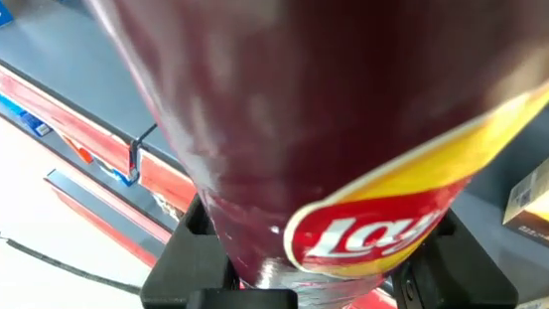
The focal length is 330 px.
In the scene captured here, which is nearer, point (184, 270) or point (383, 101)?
point (383, 101)

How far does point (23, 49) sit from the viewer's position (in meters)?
0.449

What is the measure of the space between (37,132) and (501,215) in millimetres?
1001

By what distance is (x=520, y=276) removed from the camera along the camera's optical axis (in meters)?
0.256

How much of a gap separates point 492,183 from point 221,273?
0.315m

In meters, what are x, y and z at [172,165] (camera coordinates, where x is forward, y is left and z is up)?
(0.331, 0.101, -0.011)

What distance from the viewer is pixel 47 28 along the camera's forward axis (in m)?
0.474

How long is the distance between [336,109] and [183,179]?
11.92 inches

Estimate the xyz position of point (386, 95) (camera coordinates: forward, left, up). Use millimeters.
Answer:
(36, -13, 7)

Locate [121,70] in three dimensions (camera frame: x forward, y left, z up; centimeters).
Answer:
(41.7, 19.2, 10.6)

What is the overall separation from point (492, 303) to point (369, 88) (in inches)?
2.53

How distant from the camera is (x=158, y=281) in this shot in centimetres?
7.8

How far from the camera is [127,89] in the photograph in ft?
1.298

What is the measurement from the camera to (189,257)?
0.272ft

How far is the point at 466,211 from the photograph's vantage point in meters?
0.291

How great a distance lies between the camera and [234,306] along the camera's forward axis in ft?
0.216

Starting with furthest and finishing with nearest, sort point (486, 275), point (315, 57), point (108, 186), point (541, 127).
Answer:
1. point (108, 186)
2. point (541, 127)
3. point (486, 275)
4. point (315, 57)

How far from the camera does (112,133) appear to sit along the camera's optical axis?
35.8 centimetres

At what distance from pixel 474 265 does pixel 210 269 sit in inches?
2.48

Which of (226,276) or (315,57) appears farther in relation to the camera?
(226,276)

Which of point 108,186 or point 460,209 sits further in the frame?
point 108,186

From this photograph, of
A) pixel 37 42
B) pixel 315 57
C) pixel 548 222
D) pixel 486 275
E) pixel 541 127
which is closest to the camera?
pixel 315 57

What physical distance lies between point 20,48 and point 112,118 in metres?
0.207
